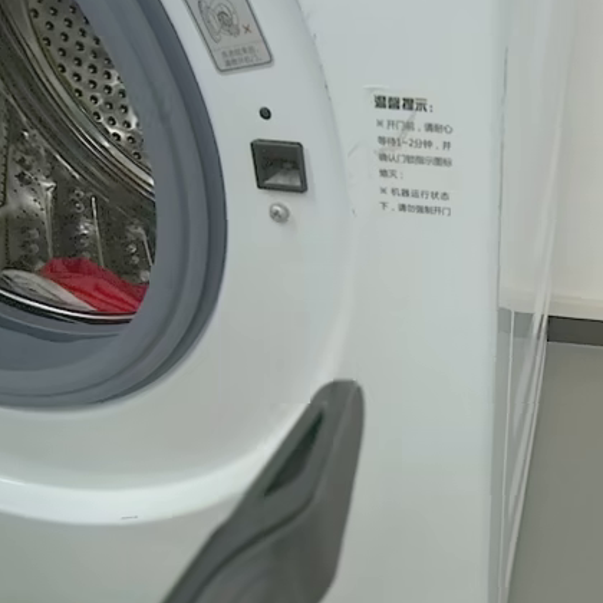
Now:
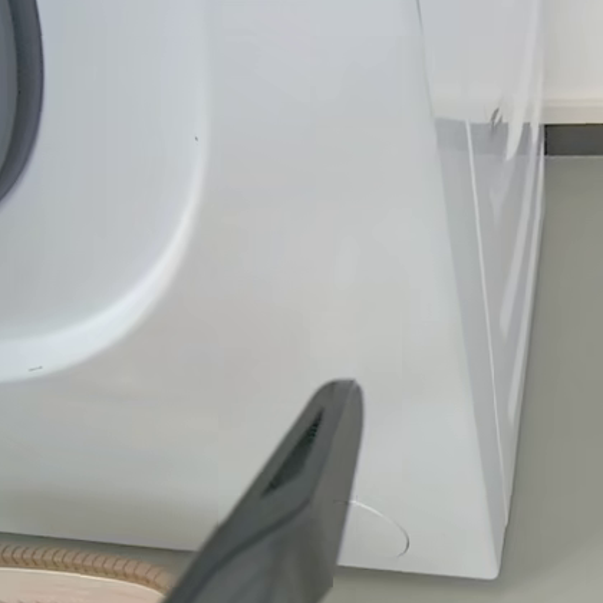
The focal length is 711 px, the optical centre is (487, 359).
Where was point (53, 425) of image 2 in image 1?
[126, 563]
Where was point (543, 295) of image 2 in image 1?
[538, 470]
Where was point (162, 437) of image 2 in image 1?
hidden
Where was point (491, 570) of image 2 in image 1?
out of view
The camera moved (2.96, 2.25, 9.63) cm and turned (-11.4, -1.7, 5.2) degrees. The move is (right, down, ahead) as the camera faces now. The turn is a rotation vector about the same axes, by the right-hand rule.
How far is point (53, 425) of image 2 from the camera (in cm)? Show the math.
Same point in image 1: (126, 563)
Lens distortion: small
Corrected for the turn = (126, 563) rotated by (11.4, 1.7, -5.2) degrees = (178, 444)
Shift in x = 178 − 53 = 125 px
Pixels from centre = 178 − 487 = -309 px
Depth = (focal length × move right − pixels from centre × move ahead) / shift = (711 × 2.96 − (-309) × 9.63) / 125 = (2104.56 − (-2975.67)) / 125 = 5080.23 / 125 = 40.6 cm
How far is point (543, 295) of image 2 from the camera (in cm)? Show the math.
Same point in image 1: (538, 470)
Lens distortion: small
Corrected for the turn = (538, 470) rotated by (11.4, 1.7, -5.2) degrees = (562, 322)
Shift in y = 322 − 295 = 27 px
Pixels from centre = 322 − 359 = -37 px
Depth = (focal length × move down − pixels from centre × move ahead) / shift = (711 × 2.25 − (-37) × 9.63) / 27 = (1599.75 − (-356.31)) / 27 = 1956.06 / 27 = 72.4 cm
